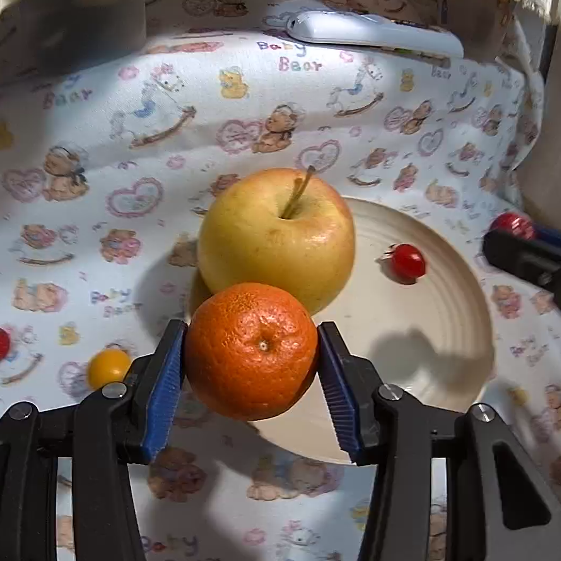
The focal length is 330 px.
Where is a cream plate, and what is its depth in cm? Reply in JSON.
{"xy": [426, 336], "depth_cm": 18.5}
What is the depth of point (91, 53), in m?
0.149
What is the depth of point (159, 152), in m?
0.178
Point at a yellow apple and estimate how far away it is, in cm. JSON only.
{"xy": [302, 252], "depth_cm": 15.0}
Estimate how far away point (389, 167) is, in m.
0.273
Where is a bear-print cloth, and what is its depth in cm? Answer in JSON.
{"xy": [44, 211], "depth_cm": 17.3}
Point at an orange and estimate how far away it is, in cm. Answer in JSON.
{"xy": [251, 339], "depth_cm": 10.0}
